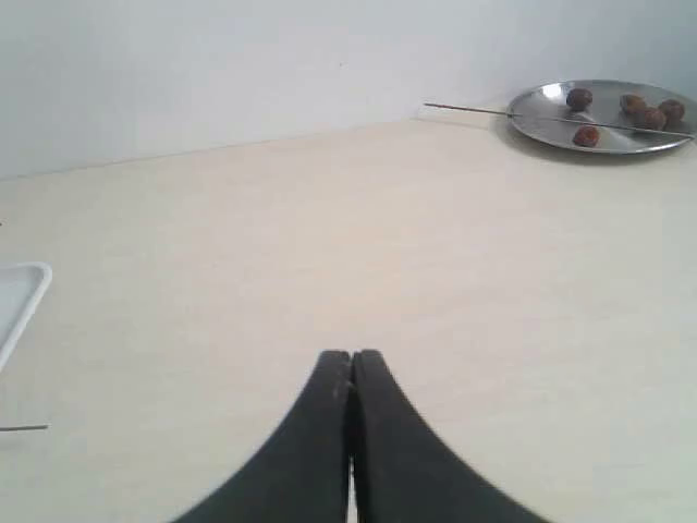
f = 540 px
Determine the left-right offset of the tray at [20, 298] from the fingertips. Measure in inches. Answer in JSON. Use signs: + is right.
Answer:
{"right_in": -9.9}
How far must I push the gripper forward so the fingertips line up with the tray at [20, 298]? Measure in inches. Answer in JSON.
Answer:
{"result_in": 11.0}
